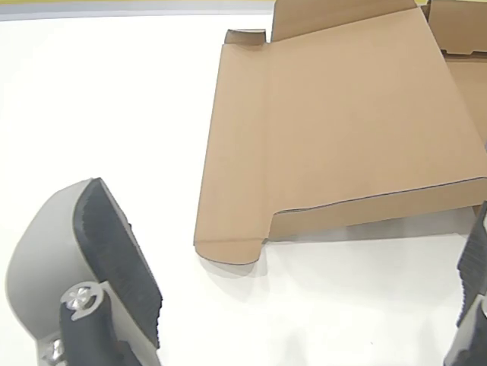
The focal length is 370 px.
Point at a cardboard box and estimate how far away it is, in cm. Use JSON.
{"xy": [338, 122], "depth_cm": 38.3}
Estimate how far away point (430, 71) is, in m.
0.39
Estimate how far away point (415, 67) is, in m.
0.40
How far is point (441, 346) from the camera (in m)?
0.29
